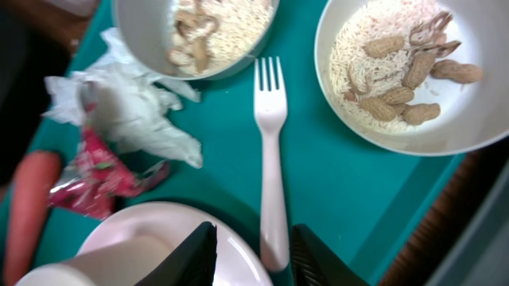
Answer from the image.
<question>Determine if the end effector, advanced 6 centimeters along its pointing direction, would still be short of the carrot. True or false?</question>
<answer>True.</answer>
<question>Robot self-check: advance 5 centimeters in gripper direction; still short of the teal serving tray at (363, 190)? True or false?</question>
<answer>True.</answer>
<question>vertical distance from gripper axis to the small white bowl at (471, 125) (tool frame) in centimeters?</question>
<answer>Up 1.8 centimeters.</answer>
<question>Tell me the distance from the viewpoint to the small white bowl at (471, 125). Answer in centimeters.</question>
<answer>14.8 centimeters.</answer>
<question>Should the hand be moved left or right to match up with the teal serving tray?</question>
<answer>Right.</answer>
